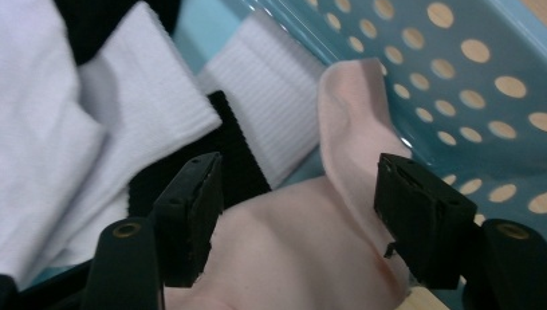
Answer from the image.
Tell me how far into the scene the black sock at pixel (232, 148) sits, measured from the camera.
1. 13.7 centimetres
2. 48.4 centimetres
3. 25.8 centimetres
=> 1
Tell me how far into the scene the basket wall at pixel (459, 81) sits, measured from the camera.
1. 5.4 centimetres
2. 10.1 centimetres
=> 2
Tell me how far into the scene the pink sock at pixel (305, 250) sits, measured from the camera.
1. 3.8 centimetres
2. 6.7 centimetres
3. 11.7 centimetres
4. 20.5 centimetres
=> 3
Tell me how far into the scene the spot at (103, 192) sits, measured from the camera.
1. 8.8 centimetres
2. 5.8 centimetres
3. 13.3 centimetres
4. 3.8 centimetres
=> 3
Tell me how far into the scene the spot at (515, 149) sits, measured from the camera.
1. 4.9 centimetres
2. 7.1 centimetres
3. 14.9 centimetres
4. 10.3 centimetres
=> 4
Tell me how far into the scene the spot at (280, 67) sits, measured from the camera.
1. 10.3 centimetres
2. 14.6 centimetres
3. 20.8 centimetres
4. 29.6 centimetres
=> 2
